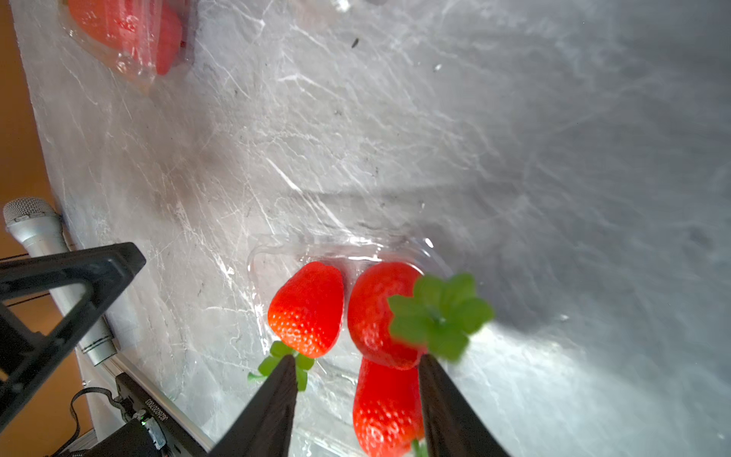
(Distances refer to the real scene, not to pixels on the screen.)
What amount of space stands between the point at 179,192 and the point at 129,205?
100 mm

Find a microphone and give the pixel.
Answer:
(31,225)

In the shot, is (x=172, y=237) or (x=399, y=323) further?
(x=172, y=237)

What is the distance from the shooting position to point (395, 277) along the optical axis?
113 millimetres

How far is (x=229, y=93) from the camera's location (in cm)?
16.2

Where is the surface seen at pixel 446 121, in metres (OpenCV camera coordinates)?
(0.036, -0.039, 0.105)

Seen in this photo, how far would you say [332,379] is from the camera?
0.165 metres

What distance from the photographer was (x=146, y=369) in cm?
32.4

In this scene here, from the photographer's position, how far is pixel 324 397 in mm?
172

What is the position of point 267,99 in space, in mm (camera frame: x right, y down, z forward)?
(-52, -67, 148)

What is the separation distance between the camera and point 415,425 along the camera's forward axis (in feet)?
0.350

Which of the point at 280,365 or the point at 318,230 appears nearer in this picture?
the point at 280,365

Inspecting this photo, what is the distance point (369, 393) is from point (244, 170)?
0.141 metres

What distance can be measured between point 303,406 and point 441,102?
0.201 m

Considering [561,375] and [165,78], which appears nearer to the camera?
[561,375]

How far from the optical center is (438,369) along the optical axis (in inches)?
3.28

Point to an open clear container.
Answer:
(276, 250)

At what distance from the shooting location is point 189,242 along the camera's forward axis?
0.713ft
